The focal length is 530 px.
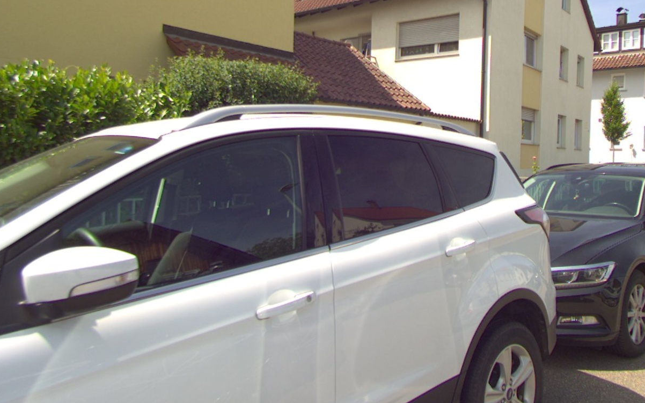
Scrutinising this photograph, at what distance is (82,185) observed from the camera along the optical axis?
152 cm

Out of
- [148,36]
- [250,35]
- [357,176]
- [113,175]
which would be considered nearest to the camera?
[113,175]

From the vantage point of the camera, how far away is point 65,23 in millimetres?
8858

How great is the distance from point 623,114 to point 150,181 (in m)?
29.5

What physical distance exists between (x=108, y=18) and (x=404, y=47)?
11.5 meters

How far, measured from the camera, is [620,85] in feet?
86.2

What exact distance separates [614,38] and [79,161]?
115 feet

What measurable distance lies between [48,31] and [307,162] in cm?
837

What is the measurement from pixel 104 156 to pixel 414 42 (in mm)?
17215

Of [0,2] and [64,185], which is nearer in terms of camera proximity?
[64,185]

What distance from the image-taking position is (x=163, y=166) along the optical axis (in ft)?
5.33

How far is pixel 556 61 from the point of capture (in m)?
20.1

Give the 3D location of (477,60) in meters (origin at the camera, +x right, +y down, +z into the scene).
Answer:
(4.84, -4.20, 16.09)

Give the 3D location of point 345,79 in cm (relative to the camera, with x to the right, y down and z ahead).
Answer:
(55, -280, 1251)

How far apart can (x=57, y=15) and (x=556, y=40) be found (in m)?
17.8

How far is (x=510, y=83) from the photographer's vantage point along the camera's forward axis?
55.6 ft

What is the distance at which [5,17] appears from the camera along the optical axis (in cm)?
826

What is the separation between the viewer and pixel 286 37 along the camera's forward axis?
39.2ft

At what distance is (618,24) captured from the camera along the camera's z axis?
29946mm

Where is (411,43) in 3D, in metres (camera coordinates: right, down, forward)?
(3.05, -5.22, 17.87)

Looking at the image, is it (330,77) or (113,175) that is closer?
(113,175)

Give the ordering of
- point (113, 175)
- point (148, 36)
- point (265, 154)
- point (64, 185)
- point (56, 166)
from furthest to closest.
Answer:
point (148, 36), point (265, 154), point (56, 166), point (64, 185), point (113, 175)

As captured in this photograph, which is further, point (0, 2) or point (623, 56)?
point (623, 56)
